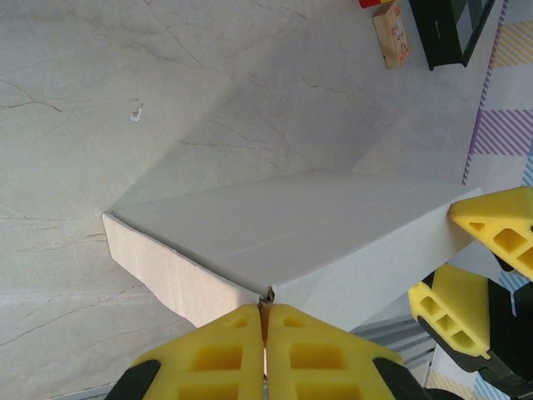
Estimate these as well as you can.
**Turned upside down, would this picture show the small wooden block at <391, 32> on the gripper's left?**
yes

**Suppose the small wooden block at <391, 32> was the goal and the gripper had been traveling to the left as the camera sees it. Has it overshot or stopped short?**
overshot

